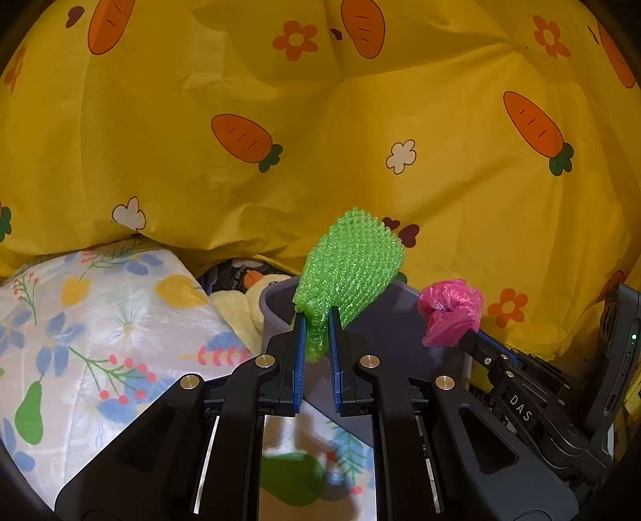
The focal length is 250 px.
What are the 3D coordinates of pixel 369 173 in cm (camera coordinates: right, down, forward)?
(10.1, -16.0, 45.0)

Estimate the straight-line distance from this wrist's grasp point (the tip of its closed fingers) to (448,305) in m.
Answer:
0.121

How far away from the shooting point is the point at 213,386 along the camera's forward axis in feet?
0.223

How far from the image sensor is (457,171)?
0.352 meters

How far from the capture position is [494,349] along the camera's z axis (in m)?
0.139

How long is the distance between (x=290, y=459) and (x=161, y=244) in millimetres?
392

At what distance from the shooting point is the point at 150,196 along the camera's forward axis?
1.006 ft

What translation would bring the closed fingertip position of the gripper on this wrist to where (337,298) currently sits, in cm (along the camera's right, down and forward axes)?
(1.1, -1.1, 0.6)

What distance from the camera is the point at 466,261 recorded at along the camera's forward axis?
1.289 ft

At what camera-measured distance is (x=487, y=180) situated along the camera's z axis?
1.076 feet

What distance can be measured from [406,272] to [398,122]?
299 millimetres

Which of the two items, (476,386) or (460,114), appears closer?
(460,114)

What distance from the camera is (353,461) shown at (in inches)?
6.72

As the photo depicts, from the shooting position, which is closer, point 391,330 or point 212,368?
point 212,368

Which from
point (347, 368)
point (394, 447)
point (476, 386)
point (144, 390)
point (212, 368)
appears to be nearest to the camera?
point (394, 447)

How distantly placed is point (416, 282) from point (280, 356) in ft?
1.457

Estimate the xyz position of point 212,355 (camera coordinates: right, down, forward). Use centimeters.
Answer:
(-11.9, 11.4, 24.4)

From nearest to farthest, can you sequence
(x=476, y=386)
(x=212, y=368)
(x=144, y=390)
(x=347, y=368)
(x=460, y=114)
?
(x=347, y=368) → (x=144, y=390) → (x=212, y=368) → (x=460, y=114) → (x=476, y=386)

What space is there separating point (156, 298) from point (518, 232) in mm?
571

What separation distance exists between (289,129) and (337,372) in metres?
0.480

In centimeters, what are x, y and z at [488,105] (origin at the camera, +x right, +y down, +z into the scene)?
(29.2, -25.6, 27.7)

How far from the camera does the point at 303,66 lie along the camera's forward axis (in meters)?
0.360

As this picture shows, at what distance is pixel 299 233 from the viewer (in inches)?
23.10

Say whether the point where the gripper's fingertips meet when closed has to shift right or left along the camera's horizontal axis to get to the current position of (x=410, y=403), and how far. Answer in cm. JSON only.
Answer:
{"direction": "right", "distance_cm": 2.7}

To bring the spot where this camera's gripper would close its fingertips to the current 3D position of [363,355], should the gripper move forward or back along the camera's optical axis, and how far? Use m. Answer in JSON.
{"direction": "back", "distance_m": 0.047}

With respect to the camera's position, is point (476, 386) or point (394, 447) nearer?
point (394, 447)

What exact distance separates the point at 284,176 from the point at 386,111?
0.257 metres
